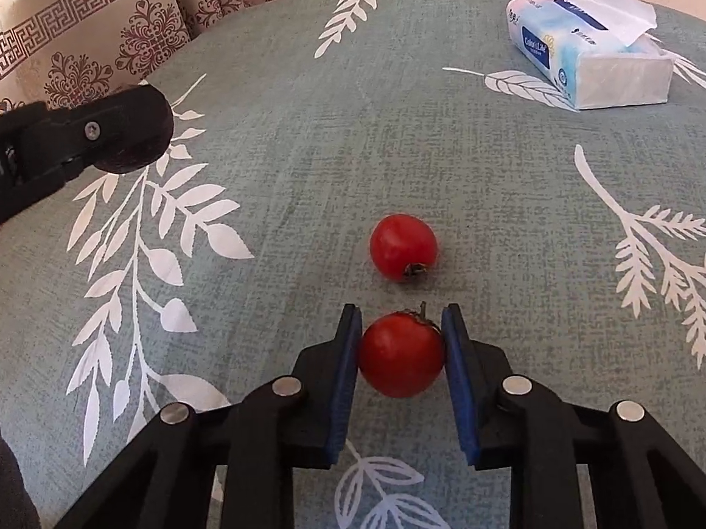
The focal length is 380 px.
From the viewpoint of someone standing in front of the camera but facing away from the lens, on which side, left or right, does the red fruit at 403,248 sit relative to the tissue pack? left
If a person looks straight into the lens, is the tissue pack on their right side relative to the red fruit at 403,248? no
Would a sleeve tailored to the tissue pack be too loose on the red fruit at 403,248? yes
If a level laser beam moves downward across the image from its top, which of the red fruit at 403,248 or the tissue pack does it cross first? the tissue pack
Would a computed width ratio of the tissue pack over the red fruit at 403,248 above one be a mistake? no
